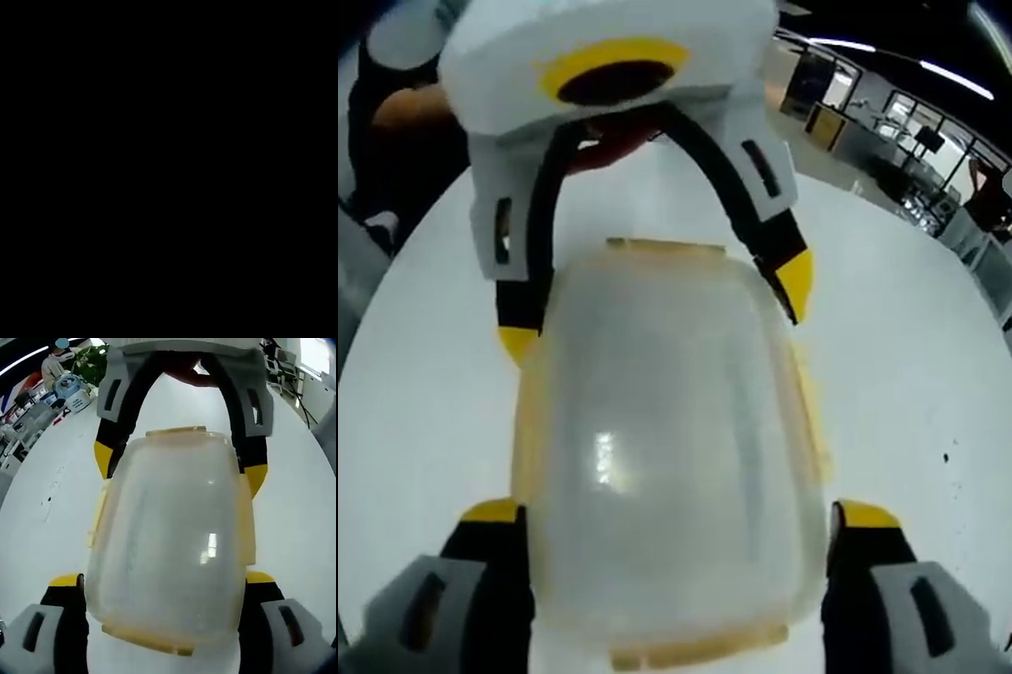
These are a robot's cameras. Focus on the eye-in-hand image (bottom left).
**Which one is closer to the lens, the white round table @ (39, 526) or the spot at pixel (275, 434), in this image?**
The spot at pixel (275, 434).

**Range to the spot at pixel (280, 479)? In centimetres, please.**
16.3 cm.

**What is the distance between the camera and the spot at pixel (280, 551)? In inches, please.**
5.0 in.

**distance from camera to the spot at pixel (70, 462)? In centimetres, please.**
28.9 cm.

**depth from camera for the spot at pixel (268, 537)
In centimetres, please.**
13.9 cm.

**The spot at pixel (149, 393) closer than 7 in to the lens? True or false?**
False.

